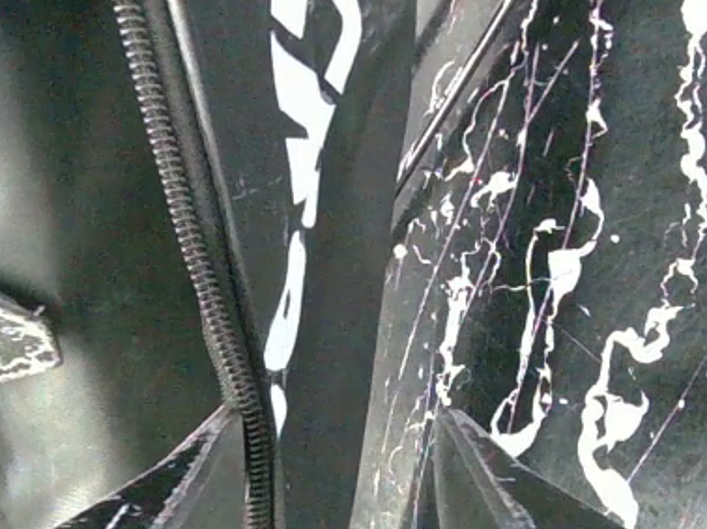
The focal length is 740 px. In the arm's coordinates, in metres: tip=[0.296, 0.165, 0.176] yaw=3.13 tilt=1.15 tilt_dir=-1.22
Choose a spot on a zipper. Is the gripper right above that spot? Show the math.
Zipper: pixel (223, 337)
Going straight down, the gripper lands at: (621, 431)
Gap right in the picture ≈ -0.003 m
Gap up in the picture ≈ 0.016 m
Picture right, in the arm's axes = (cos(yaw), sin(yaw)) = (cos(3.13), sin(3.13)) = (-1.000, 0.012)
Picture up, in the arm's axes = (-sin(yaw), cos(yaw)) = (-0.012, -1.000)
Move = gap right × picture right + gap up × picture up = -0.003 × (-1.000, 0.012) + 0.016 × (-0.012, -1.000) = (0.003, -0.016) m
Goal = tip + move = (0.296, 0.165) + (0.003, -0.016) = (0.299, 0.149) m
Distance to move = √(0.003² + (-0.016)²) = 0.016 m
Lined up (within 0.02 m)? 0.016 < 0.02, so yes
